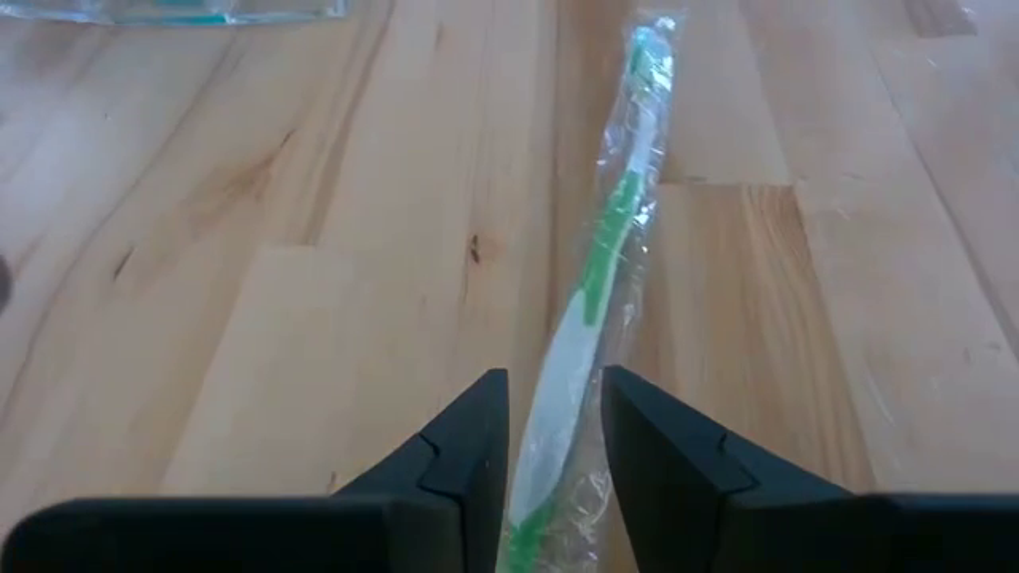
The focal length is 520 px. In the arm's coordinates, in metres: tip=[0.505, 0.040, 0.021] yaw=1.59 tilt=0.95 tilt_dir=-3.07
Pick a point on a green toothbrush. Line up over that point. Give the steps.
Green toothbrush: at (567, 368)
Going straight down, the gripper lands at: (561, 422)
Offset right in the image ≈ 0.002 m
Offset up in the image ≈ 0.015 m
Image right, in the arm's axes = (cos(yaw), sin(yaw)) = (cos(1.59), sin(1.59)) = (-0.019, 1.000)
Image up, in the arm's axes = (-sin(yaw), cos(yaw)) = (-1.000, -0.019)
Move = offset right × image right + offset up × image up = 0.002 × (-0.019, 1.000) + 0.015 × (-1.000, -0.019) = (-0.015, 0.002) m
Target = tip + move = (0.505, 0.040) + (-0.015, 0.002) = (0.490, 0.042) m
Length of the move = √((-0.015)² + 0.002²) = 0.015 m
Lined up before moving (within 0.02 m)? 0.015 < 0.02, so yes
